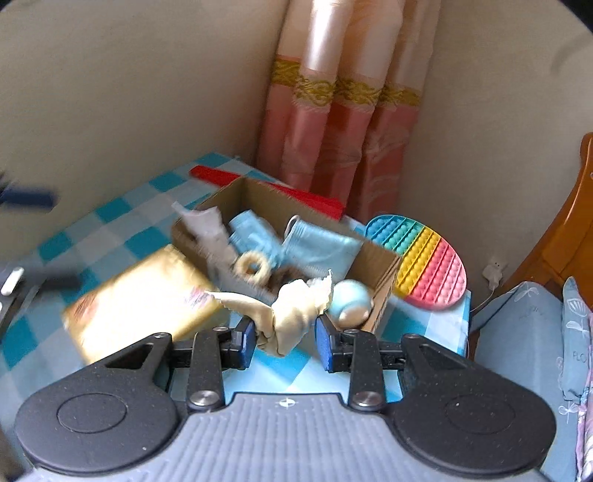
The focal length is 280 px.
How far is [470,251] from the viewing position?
97.2cm

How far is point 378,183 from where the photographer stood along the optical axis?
87.8 cm

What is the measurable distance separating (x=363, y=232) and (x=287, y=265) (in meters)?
0.184

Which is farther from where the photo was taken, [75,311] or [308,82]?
[308,82]

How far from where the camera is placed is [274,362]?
0.260 meters

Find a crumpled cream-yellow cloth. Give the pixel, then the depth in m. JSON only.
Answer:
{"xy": [287, 315], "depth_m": 0.128}

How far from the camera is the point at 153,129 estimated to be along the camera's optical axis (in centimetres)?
38.2

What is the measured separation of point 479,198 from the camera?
2.779 feet

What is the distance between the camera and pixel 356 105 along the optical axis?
49.4 cm

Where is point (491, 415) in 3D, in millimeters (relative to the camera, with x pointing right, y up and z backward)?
(45, -36, -41)

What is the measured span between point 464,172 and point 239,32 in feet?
2.879

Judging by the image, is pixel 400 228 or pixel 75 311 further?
pixel 400 228

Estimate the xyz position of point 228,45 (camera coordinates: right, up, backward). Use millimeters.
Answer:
(-109, 385, -390)

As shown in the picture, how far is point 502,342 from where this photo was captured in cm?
63.9

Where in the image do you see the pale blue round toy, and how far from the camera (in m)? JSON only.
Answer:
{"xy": [350, 297], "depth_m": 0.270}

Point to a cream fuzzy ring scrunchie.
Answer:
[254, 267]

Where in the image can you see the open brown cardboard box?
[386,274]

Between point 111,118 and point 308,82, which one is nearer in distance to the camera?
point 111,118

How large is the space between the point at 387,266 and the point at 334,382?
14.7cm

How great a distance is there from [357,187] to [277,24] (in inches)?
18.79

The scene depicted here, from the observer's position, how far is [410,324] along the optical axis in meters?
0.326
